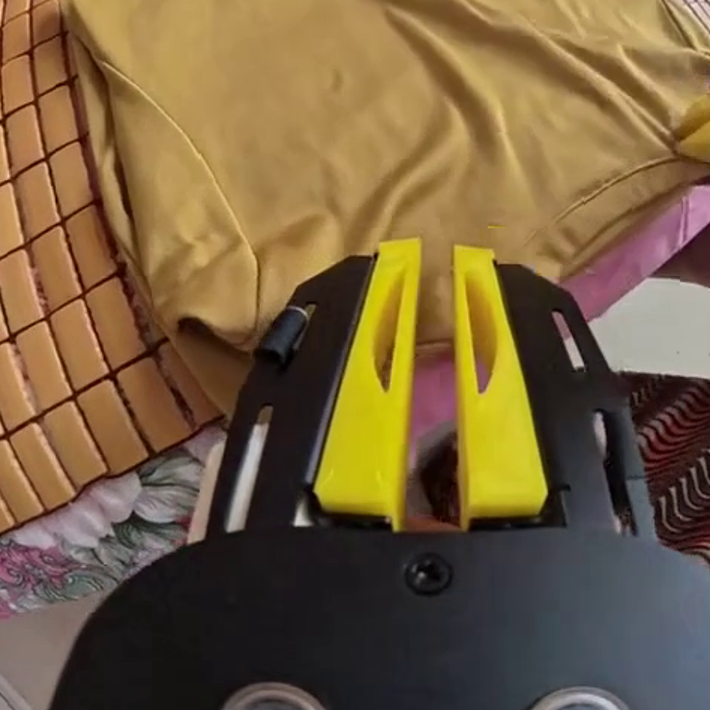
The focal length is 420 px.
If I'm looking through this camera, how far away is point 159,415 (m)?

0.184

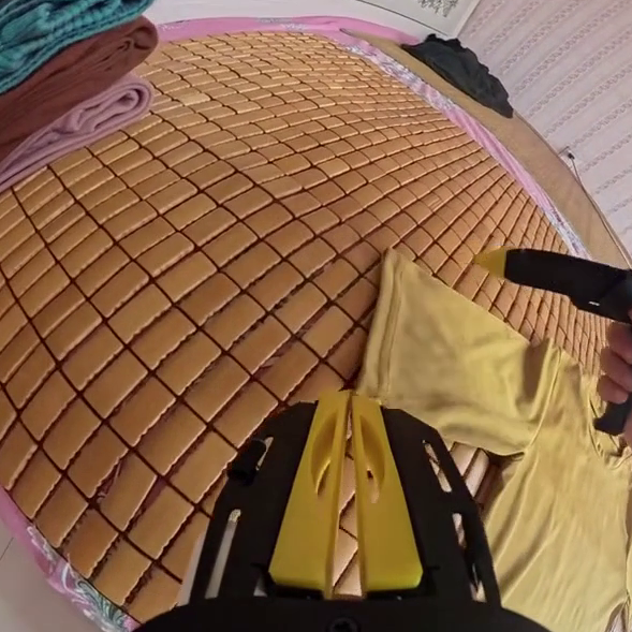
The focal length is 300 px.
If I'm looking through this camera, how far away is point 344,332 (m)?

0.219

